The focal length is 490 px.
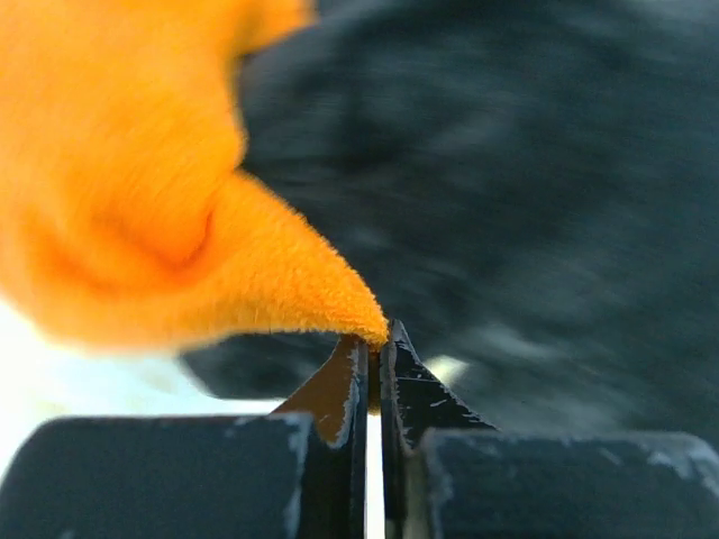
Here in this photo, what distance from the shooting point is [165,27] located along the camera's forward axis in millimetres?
162

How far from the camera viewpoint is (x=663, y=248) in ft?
0.55

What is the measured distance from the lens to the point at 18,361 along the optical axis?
0.730 feet

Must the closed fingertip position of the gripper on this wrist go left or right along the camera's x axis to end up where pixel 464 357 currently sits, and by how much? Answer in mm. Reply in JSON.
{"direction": "right", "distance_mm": 43}

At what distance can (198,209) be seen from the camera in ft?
0.49

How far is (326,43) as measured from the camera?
174mm

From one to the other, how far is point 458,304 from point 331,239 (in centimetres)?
5.6

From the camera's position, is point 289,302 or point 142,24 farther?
point 142,24

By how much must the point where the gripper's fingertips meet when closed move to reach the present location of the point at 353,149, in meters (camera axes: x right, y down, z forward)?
(-0.007, -0.061, 0.022)

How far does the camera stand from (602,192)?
16.3cm

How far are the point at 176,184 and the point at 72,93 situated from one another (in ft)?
0.14

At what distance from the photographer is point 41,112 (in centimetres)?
15.2

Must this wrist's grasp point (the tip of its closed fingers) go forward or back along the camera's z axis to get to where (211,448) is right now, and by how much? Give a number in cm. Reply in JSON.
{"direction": "back", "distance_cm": 11.6}

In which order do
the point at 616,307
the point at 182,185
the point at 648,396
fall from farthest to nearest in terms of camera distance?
the point at 648,396 > the point at 616,307 > the point at 182,185

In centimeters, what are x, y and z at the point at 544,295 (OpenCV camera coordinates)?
(6.9, 1.0, 17.9)

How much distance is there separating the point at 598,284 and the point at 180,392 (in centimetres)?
20.7

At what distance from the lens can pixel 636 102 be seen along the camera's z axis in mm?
165

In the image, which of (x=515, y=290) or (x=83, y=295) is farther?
(x=515, y=290)

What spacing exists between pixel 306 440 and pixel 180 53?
0.16 metres

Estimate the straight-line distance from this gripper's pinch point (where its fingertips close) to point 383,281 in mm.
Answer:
36

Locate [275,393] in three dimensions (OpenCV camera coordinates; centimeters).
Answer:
(-3.9, 5.8, 22.7)

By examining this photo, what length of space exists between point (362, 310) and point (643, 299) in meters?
0.12

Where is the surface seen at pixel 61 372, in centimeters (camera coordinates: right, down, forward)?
(-14.0, 4.8, 23.0)

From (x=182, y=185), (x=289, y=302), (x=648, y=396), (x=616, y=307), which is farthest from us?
(x=648, y=396)

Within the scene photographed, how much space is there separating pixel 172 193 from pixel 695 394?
21.4 cm

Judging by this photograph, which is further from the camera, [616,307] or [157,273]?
[616,307]

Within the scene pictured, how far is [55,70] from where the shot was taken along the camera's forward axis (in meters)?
0.15
